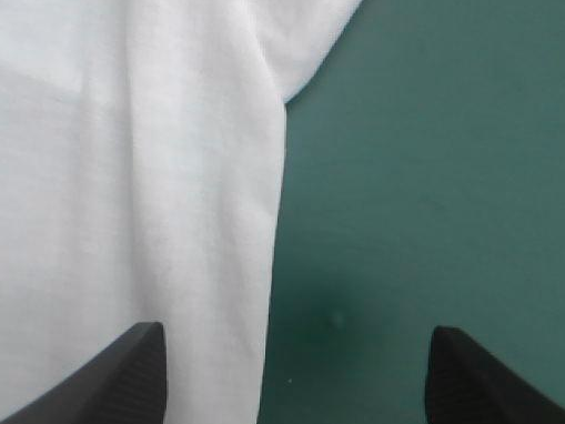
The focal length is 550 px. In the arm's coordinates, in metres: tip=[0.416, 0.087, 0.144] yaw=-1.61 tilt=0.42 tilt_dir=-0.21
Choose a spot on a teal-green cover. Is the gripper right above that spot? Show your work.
Teal-green cover: at (470, 145)
Going straight down, the gripper lands at: (282, 326)
Gap right in the image ≈ 0.063 m
Gap up in the image ≈ 0.062 m
Image right, in the arm's axes = (cos(yaw), sin(yaw)) = (cos(-1.61), sin(-1.61)) = (-0.039, -0.999)
Image up, in the arm's axes = (-sin(yaw), cos(yaw)) = (0.999, -0.039)
Move = gap right × image right + gap up × image up = 0.063 × (-0.039, -0.999) + 0.062 × (0.999, -0.039) = (0.059, -0.065) m
New position = tip + move = (0.416, 0.087) + (0.059, -0.065) = (0.475, 0.022) m
Length of the move = √(0.059² + (-0.065)²) = 0.088 m
Lined up (within 0.02 m)? 0.088 ≥ 0.02, so no
